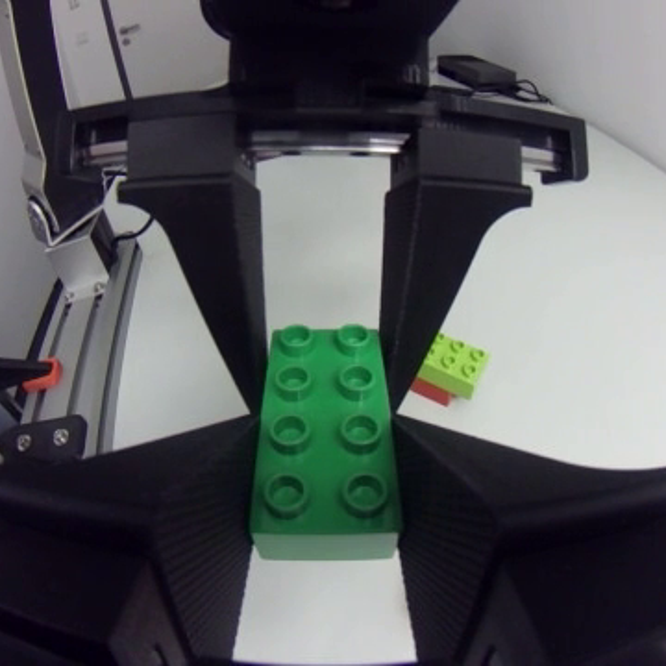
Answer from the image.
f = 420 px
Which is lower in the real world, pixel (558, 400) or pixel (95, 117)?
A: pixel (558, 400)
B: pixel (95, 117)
A
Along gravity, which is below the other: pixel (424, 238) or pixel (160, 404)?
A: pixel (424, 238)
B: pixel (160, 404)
B
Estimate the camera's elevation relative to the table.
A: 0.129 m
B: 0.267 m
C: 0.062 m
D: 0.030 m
B
